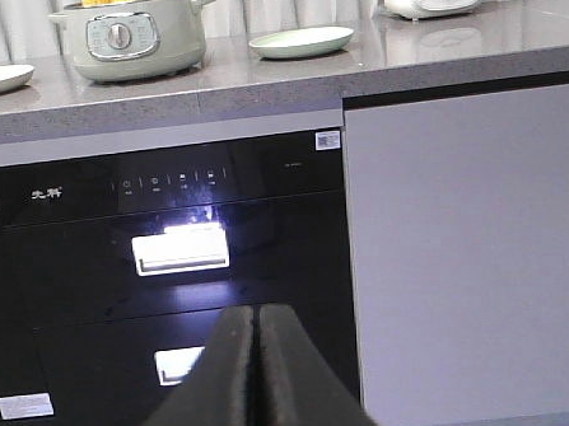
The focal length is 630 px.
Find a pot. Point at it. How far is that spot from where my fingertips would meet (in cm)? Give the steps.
Where the fingertips would meet: at (255, 353), depth ~ 12.0 cm
Pot: at (139, 37), depth ~ 105.5 cm
Ahead = object depth - fingertip depth = 105.5 - 12.0 = 93.5 cm
Right of the fingertips ~ -19.3 cm
Down from the fingertips ~ -29.6 cm
Total distance = sqrt(ahead**2 + right**2 + down**2) = sqrt(93.5**2 + (-19.3)**2 + (-29.6)**2) = 100.0 cm
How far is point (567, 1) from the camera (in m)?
1.371
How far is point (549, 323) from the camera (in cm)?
123.6
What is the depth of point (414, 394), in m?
1.232
